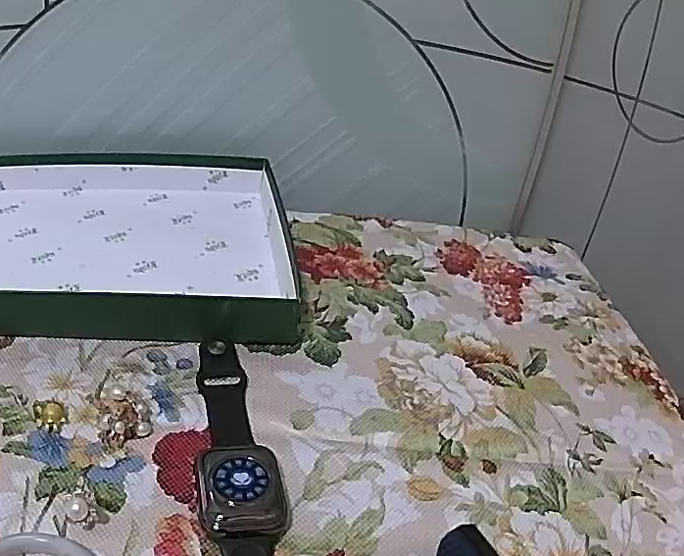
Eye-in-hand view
Of the pair point column 244, row 454 and point column 255, row 402, the one farther out is point column 255, row 402.
Seen from the camera, point column 81, row 415 lies at a depth of twenty-nine centimetres.
Between point column 503, row 81 and point column 592, row 330, the object deeper in the scene is point column 503, row 81.
